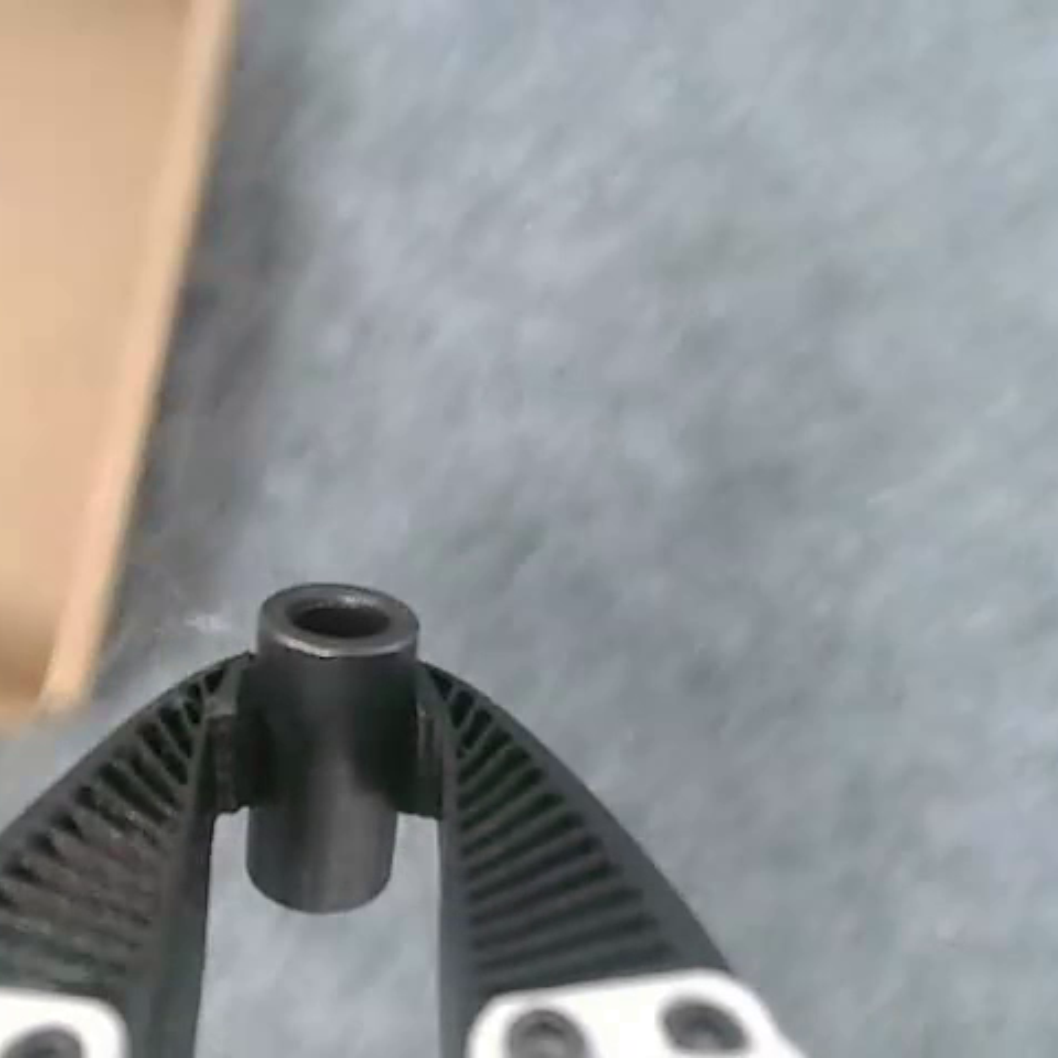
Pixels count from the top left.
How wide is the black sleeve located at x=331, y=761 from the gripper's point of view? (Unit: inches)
0.9 in
